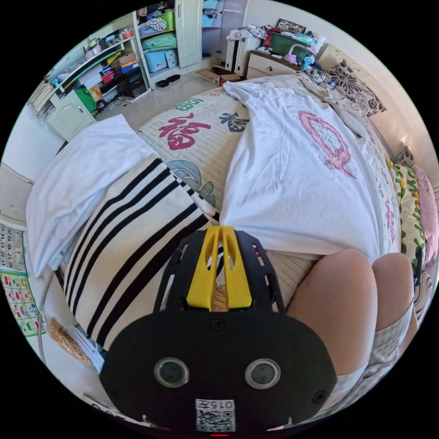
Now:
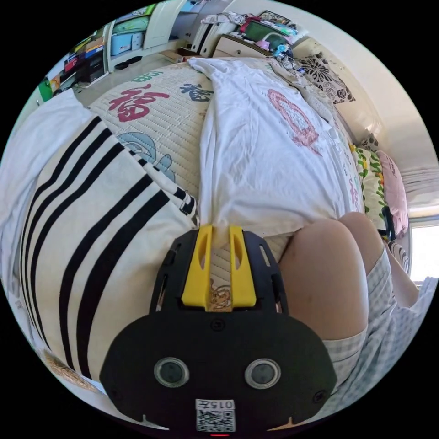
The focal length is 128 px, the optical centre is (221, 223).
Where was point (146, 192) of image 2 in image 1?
[192, 215]
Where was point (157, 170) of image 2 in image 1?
[201, 198]
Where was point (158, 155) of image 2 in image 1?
[203, 182]
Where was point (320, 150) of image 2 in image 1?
[354, 172]
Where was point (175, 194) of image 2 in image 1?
[213, 217]
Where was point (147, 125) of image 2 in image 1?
[194, 154]
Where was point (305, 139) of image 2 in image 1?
[338, 161]
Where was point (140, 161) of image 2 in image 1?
[189, 191]
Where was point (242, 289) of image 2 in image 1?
moved
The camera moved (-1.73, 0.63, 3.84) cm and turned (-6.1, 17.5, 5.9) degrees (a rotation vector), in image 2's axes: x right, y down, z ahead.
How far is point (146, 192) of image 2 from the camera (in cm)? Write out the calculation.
Same point in image 1: (192, 215)
Lens distortion: too large to triangulate
Estimated depth: about 9.7 cm
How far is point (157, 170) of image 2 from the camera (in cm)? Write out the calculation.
Same point in image 1: (201, 198)
Lens distortion: too large to triangulate
Estimated depth: about 11.0 cm
